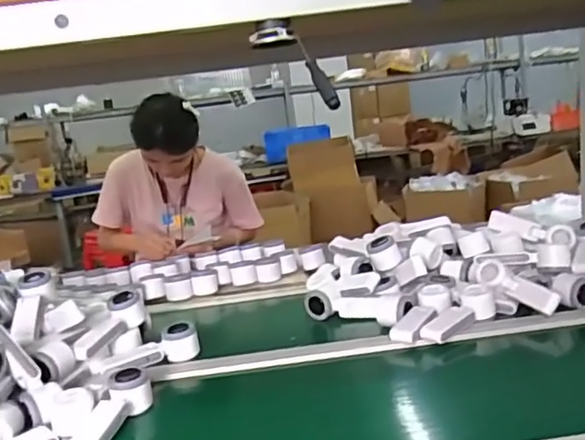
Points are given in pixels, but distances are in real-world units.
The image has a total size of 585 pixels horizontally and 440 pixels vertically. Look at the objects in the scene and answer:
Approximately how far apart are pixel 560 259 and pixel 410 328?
345 millimetres

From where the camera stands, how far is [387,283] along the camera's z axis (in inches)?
46.33

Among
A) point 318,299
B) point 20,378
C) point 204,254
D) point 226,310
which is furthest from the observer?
point 204,254

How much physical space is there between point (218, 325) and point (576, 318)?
77.8cm

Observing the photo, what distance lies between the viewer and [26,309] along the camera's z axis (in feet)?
3.344

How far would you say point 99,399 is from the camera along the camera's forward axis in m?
0.855

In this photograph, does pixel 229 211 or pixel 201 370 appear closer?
pixel 201 370

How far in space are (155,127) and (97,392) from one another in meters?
0.814

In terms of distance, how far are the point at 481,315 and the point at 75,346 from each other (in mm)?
693

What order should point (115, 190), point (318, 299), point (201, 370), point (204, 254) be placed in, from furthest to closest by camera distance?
point (115, 190) > point (204, 254) > point (318, 299) > point (201, 370)

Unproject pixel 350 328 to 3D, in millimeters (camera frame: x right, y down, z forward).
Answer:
(109, 205, 1128)

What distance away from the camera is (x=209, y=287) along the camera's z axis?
1.369 meters

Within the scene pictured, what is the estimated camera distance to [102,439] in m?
0.775

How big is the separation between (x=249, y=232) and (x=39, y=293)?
97.6 cm

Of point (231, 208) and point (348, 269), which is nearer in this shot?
point (348, 269)

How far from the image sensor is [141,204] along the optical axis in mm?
1817

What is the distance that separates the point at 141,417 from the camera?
34.31 inches

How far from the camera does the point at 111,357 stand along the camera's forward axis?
102.4cm

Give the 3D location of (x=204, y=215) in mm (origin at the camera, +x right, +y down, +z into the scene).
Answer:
(-276, -13, 1872)

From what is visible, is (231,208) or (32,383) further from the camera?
(231,208)

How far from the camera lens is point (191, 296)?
4.443ft

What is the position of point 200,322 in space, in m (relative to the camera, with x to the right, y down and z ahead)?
(-0.218, 0.243, 1.410)

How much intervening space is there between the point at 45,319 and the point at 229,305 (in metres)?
0.461
